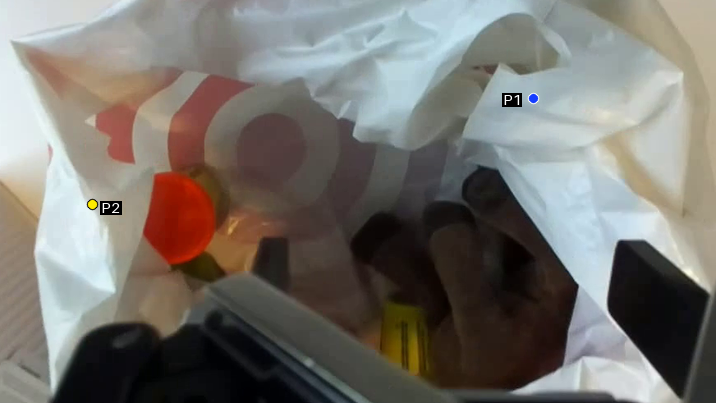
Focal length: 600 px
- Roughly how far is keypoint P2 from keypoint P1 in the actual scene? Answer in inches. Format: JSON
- {"estimate_in": 7.5}
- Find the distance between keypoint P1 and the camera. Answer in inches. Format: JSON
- {"estimate_in": 10.0}
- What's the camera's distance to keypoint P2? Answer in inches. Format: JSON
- {"estimate_in": 9.8}
